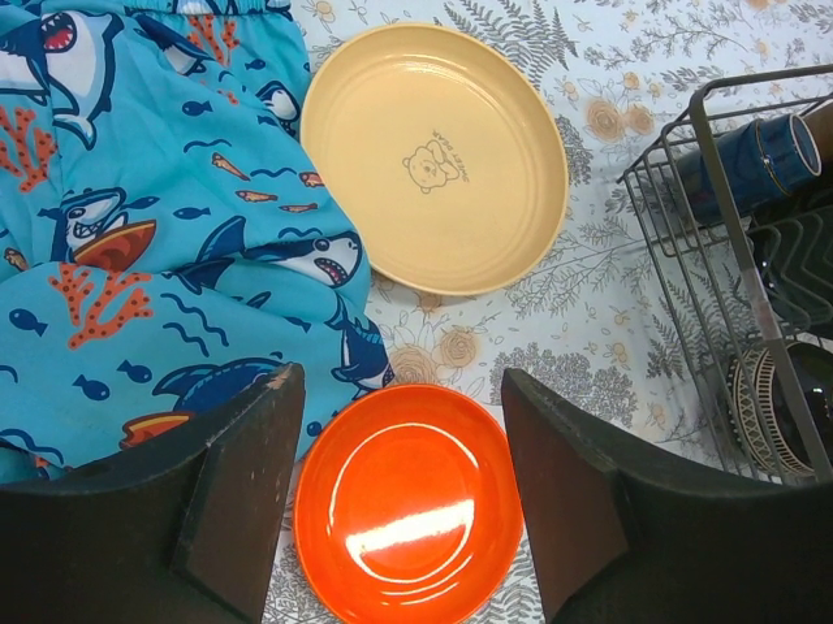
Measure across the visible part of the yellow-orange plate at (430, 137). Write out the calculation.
True size ≈ 19.8 cm
Edge pixels: (369, 31), (514, 279)
Apparent size = √((514 − 369)² + (279 − 31)²) = 287 px
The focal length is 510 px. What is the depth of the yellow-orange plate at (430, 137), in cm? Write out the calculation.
Depth = focal length × true size ÷ apparent size = 510 × 19.8 ÷ 287 = 35.2 cm
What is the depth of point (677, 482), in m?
0.068
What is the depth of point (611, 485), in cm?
7.2
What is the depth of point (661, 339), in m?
0.424
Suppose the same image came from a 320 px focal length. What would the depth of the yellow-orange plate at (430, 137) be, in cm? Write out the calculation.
Depth = focal length × true size ÷ apparent size = 320 × 19.8 ÷ 287 = 22.1 cm
